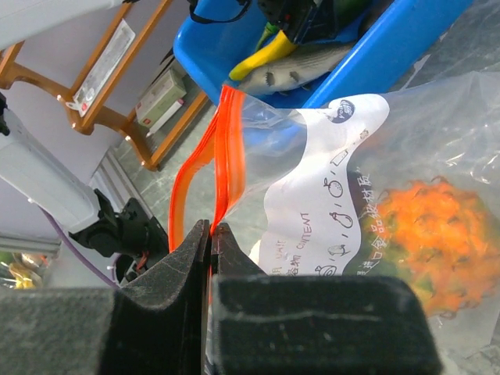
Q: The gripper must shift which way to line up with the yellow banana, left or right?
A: right
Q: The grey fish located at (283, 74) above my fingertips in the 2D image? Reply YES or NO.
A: YES
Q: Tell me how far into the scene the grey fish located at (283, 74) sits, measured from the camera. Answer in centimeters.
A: 47.4 centimeters
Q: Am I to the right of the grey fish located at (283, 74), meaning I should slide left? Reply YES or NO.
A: NO
